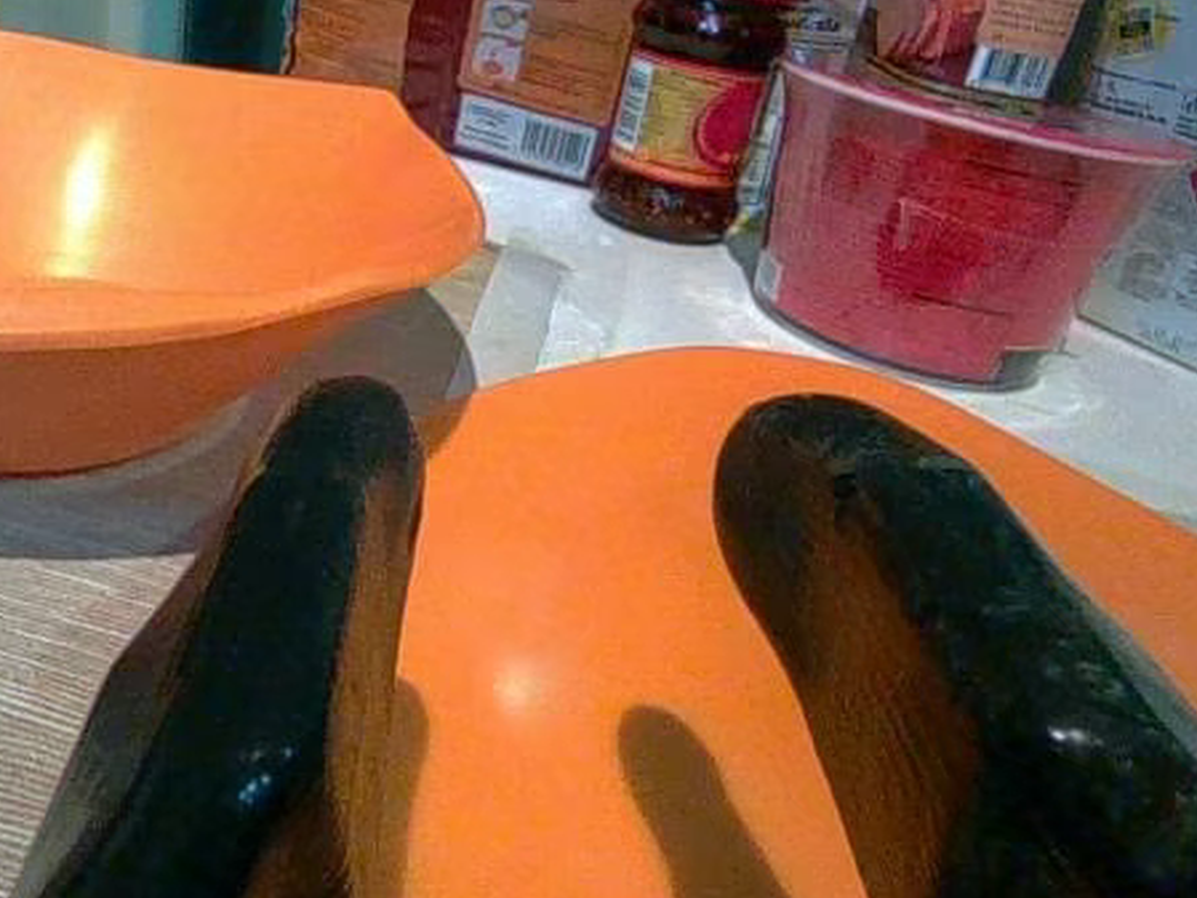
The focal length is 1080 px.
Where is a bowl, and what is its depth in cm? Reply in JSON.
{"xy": [939, 233], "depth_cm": 32.2}
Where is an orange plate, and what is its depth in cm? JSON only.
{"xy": [70, 246], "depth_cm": 25.0}
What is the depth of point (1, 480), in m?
0.196
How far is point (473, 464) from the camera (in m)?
0.208
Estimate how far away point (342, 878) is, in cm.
6.4
